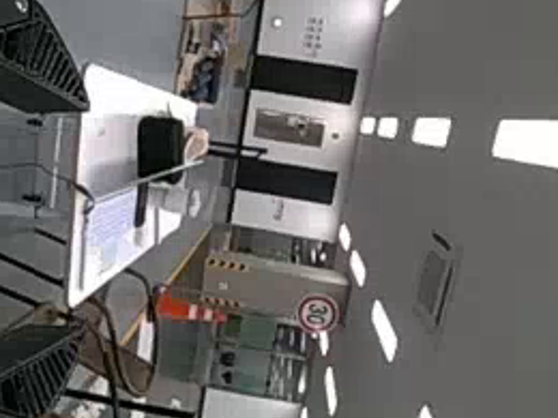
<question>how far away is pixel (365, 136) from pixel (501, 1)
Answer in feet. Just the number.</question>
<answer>16.9</answer>
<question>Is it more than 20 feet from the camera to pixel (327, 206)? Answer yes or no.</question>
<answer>yes</answer>
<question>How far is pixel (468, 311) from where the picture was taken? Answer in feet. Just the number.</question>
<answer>11.9</answer>
